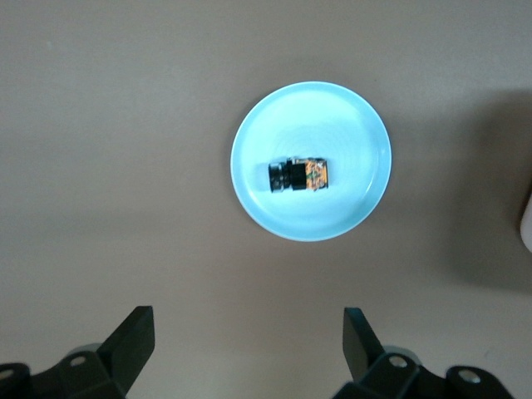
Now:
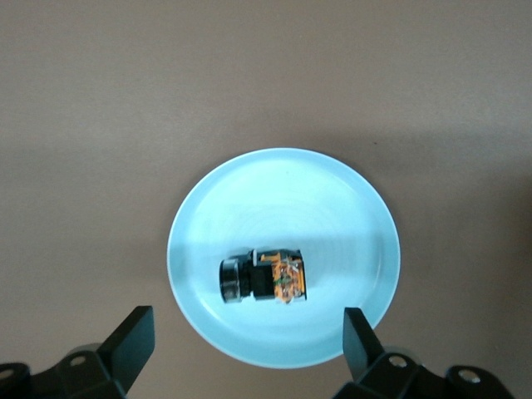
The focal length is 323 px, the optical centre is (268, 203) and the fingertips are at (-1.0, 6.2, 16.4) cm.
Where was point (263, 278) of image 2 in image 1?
[299, 172]
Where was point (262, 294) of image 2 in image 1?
[298, 185]
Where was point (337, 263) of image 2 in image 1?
[347, 164]
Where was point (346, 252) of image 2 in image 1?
[353, 157]
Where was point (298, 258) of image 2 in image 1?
[322, 160]
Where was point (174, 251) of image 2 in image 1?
[235, 161]
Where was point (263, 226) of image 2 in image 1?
[296, 140]
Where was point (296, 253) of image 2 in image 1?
[320, 158]
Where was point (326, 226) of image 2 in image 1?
[340, 139]
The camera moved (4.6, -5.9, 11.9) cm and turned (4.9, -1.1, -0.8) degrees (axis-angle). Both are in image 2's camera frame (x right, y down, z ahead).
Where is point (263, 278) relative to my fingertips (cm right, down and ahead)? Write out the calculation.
Match in image 1: (299, 172)
Lens distortion: small
With the camera's turn undone = (299, 172) rotated by (-4.9, 1.1, 0.8) degrees = (305, 200)
Parallax in y = 200 − 278 = -78 px
Pixels from centre = 200 − 203 = -3 px
Depth = (focal length × move down − pixels from centre × move ahead) ÷ parallax = (323 × (-5.9) − (-3) × 11.9) ÷ (-78) = (-1905.7 − (-35.7)) ÷ (-78) = -1870 ÷ (-78) = 24.0 cm
Right of the camera = (x − centre x) × depth ÷ focal length = (263 − 268) × 24.0 ÷ 323 = -0.4 cm
Down from the camera = (y − centre y) × depth ÷ focal length = (278 − 203) × 24.0 ÷ 323 = 5.6 cm
Offset = (right, down, depth) − fingertips = (-0.4, 5.6, 24.0) − (-1.0, 6.2, 16.4) = (0.6, -0.6, 7.6) cm
Between the fingers? no
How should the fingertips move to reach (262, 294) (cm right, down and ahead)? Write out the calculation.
Match in image 1: (298, 185)
Lens distortion: small
With the camera's turn undone = (298, 185) rotated by (-4.9, 1.1, 0.8) degrees = (304, 213)
Parallax in y = 213 − 294 = -81 px
Pixels from centre = 213 − 203 = 10 px
Depth = (focal length × move down − pixels from centre × move ahead) ÷ parallax = (323 × (-5.9) − 10 × 11.9) ÷ (-81) = (-1905.7 − 119) ÷ (-81) = -2024.7 ÷ (-81) = 25.0 cm
Right of the camera = (x − centre x) × depth ÷ focal length = (262 − 268) × 25.0 ÷ 323 = -0.5 cm
Down from the camera = (y − centre y) × depth ÷ focal length = (294 − 203) × 25.0 ÷ 323 = 7.0 cm
Offset = (right, down, depth) − fingertips = (-0.5, 7.0, 25.0) − (-1.0, 6.2, 16.4) = (0.5, 0.8, 8.6) cm
Between the fingers? no
